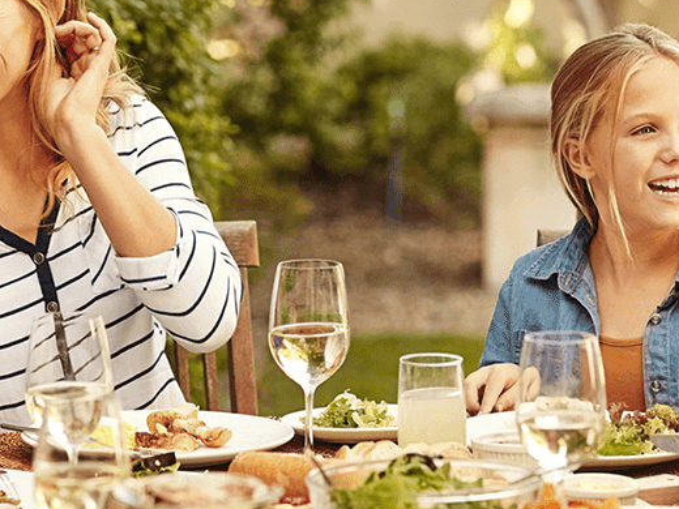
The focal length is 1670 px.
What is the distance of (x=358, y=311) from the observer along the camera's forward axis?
854 centimetres

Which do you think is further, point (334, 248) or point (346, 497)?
point (334, 248)

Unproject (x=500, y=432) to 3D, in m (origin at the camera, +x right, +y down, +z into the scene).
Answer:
(0.25, 0.27, 2.56)

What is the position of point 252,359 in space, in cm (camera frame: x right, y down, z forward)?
(-18, 22, 346)

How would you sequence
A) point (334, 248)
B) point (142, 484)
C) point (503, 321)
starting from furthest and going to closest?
point (334, 248) → point (503, 321) → point (142, 484)

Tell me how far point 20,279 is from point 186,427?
2.15ft

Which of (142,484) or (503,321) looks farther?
(503,321)

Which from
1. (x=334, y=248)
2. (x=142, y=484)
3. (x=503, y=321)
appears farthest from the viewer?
(x=334, y=248)

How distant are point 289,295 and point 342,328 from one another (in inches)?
3.6

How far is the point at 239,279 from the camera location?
127 inches

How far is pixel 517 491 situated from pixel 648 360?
127cm

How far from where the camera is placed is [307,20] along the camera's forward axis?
944 cm

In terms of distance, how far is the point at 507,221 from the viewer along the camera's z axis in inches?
356

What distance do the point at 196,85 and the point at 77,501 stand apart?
351 cm

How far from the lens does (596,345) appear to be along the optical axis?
6.48 feet

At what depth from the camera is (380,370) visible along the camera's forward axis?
7.30 m

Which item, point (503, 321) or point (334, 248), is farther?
point (334, 248)

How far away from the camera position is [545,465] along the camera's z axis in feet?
6.82

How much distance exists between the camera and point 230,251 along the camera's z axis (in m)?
3.60

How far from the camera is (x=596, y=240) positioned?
3387 millimetres

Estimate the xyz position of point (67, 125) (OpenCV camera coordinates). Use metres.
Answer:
(-0.48, -0.23, 2.94)

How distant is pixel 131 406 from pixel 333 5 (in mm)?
6442

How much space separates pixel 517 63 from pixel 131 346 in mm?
8361
